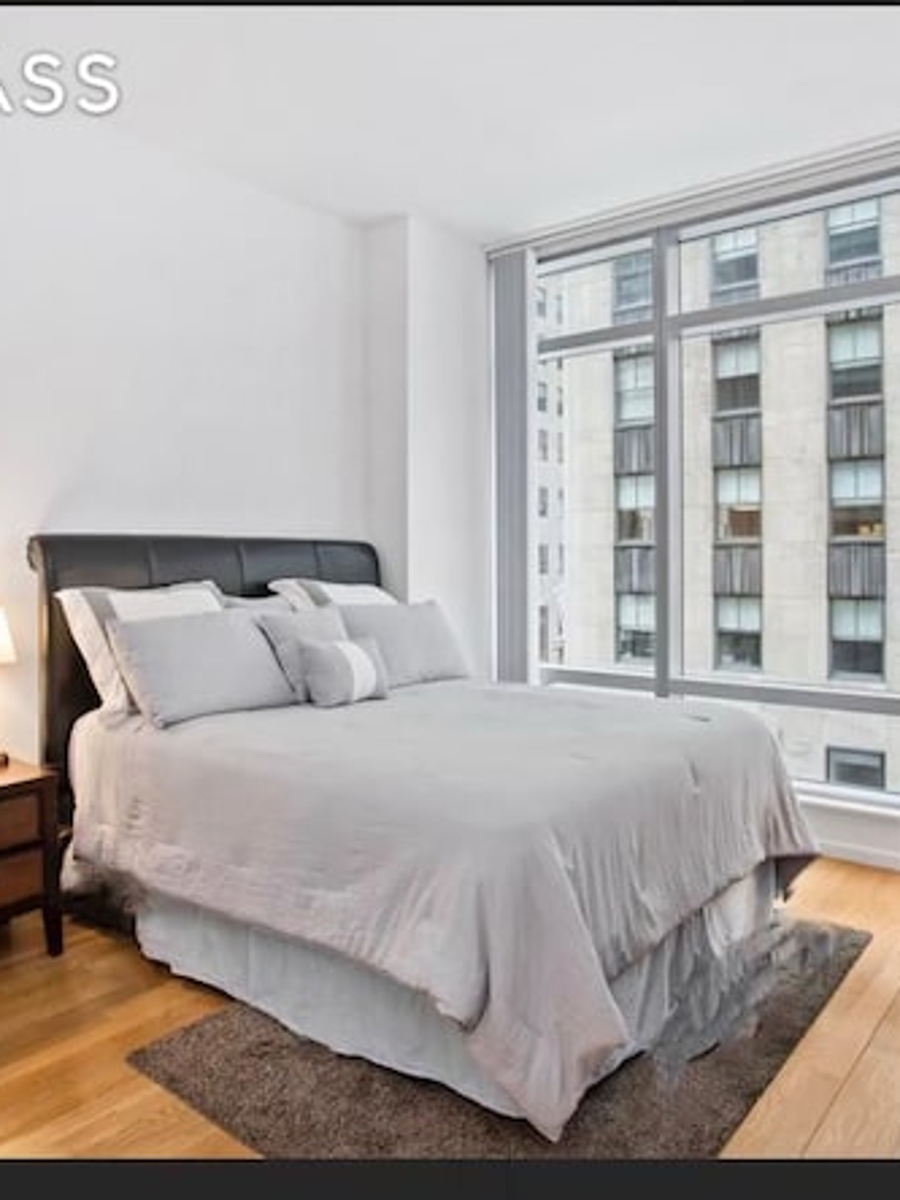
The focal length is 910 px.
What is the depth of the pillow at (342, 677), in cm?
302.9
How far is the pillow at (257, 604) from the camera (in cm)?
346.3
